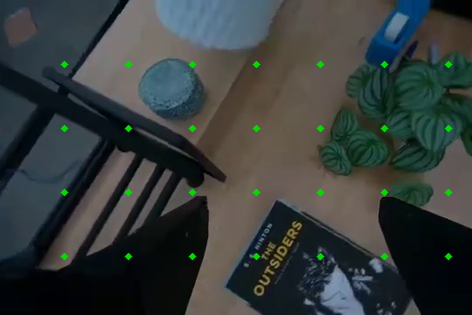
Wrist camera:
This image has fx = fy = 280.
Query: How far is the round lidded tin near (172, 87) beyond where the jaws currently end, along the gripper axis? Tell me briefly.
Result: Roughly 7.8 in ahead of the tips.
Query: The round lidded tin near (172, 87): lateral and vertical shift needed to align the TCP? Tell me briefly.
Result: 4.2 in left and 1.0 in up in the gripper's frame.
